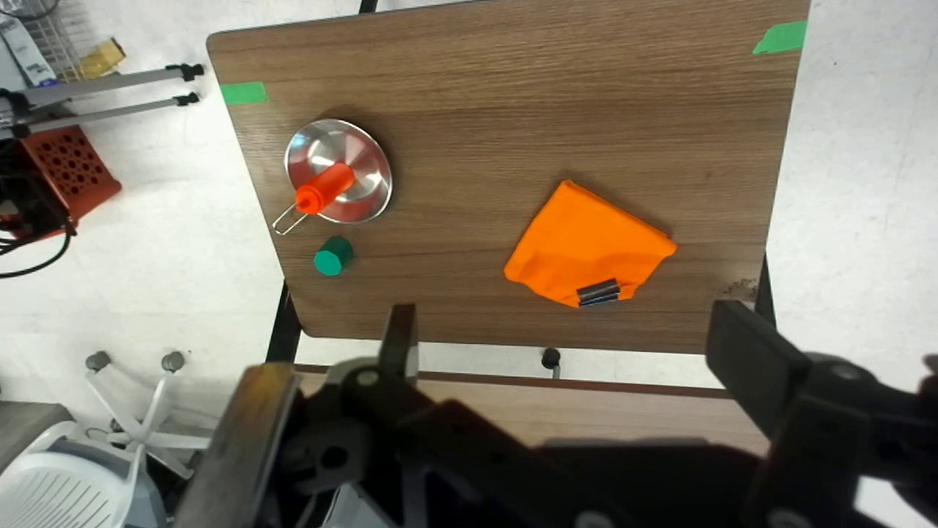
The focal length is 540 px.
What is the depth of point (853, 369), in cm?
11.8
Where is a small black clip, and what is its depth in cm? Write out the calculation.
Position in the image: (599, 292)
Opposite edges: (578, 297), (619, 288)
Apparent size = sqrt((619 - 578)^2 + (297 - 288)^2) = 42 px
Real size: about 4.9 cm
Distance = focal length * real size / apparent size = 540 * 4.9 / 42 = 63.0 cm
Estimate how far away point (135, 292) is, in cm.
201.3
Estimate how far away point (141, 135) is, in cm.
161.8
